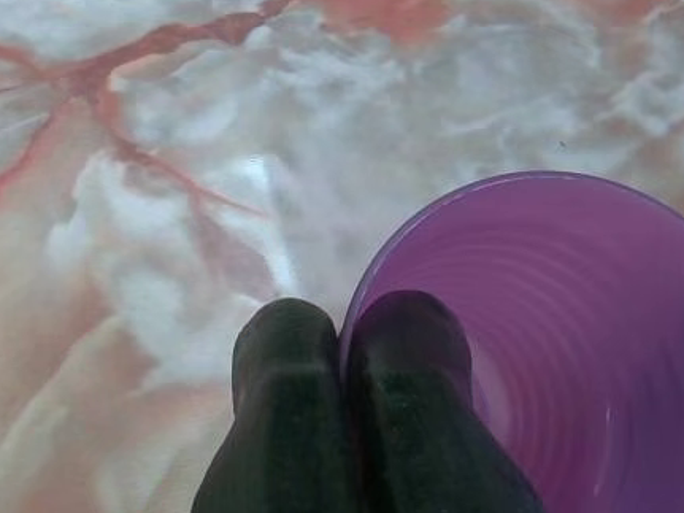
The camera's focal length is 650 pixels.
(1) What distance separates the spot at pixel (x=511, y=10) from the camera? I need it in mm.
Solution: Approximately 279 millimetres.
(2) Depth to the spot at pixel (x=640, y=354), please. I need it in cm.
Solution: The camera is 12.9 centimetres from the spot at pixel (x=640, y=354).
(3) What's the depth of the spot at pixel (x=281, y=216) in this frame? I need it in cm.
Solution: The spot at pixel (x=281, y=216) sits about 21.2 centimetres away.
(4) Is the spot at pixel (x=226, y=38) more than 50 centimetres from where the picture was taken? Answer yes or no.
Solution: no
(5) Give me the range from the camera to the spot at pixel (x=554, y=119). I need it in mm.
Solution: It's 251 millimetres away.
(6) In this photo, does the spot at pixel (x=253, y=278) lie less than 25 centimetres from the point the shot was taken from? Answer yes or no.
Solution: yes
